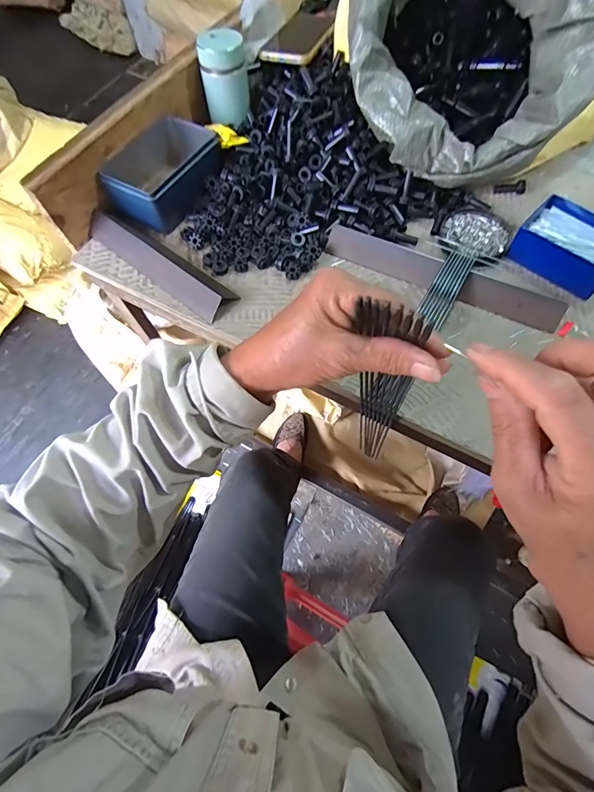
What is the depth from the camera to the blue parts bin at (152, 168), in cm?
53.8
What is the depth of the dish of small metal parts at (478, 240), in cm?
49.5
